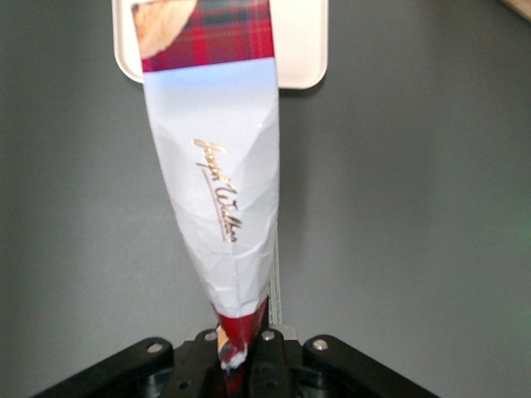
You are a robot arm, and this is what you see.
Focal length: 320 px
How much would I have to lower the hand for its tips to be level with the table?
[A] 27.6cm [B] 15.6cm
A
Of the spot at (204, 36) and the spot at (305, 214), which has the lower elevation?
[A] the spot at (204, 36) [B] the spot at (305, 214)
B
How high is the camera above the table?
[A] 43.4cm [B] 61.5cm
A
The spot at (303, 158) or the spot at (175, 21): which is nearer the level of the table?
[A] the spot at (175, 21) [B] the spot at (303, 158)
B
